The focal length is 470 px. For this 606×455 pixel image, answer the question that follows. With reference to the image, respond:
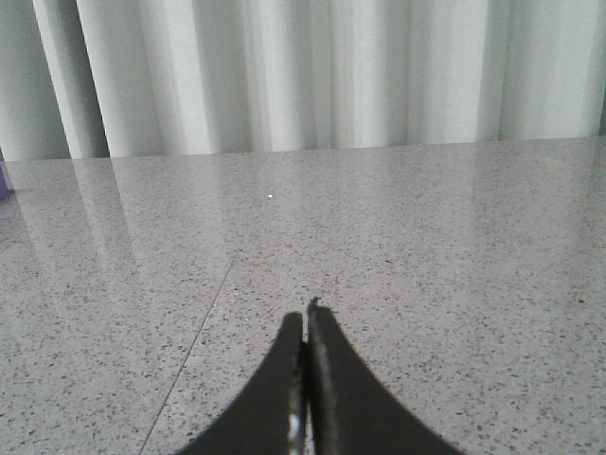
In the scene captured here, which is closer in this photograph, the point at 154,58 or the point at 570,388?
the point at 570,388

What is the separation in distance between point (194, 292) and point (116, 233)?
0.498 ft

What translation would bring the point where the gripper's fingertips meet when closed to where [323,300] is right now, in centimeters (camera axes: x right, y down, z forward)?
(1.3, 2.4, 19.8)

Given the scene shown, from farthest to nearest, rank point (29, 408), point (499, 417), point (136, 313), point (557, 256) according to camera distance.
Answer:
point (557, 256) → point (136, 313) → point (29, 408) → point (499, 417)

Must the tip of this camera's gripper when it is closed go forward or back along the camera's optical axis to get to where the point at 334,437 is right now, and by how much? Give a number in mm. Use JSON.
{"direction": "back", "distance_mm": 51}

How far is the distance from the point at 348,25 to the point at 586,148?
35.2cm

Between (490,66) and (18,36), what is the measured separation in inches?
26.52

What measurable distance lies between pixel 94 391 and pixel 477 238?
11.80 inches

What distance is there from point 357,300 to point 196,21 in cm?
47.6

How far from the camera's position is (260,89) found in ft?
2.257

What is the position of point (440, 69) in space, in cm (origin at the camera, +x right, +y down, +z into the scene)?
(19.6, -20.4, 65.3)

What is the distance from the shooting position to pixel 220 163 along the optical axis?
2.148 feet

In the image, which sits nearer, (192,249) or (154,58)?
(192,249)

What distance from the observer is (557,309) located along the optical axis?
0.290 metres

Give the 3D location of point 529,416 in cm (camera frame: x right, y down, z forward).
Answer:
(10.5, 9.2, 21.6)

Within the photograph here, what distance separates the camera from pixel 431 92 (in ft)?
2.200

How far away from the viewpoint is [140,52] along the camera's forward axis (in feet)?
2.238

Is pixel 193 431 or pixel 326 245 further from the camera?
pixel 326 245

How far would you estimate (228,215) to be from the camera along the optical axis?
0.468 metres

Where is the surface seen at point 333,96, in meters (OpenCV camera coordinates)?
(0.050, -0.176, 0.685)

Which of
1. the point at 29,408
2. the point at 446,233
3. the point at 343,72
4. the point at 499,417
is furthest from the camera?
the point at 343,72

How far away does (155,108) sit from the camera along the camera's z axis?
71.7cm

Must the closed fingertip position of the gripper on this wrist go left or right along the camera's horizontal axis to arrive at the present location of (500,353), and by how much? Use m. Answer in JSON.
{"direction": "right", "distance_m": 0.106}

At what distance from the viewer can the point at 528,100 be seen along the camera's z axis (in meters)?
0.671

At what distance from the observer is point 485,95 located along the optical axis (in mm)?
656

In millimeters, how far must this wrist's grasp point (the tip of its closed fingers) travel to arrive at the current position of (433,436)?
54

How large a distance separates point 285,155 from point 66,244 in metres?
0.334
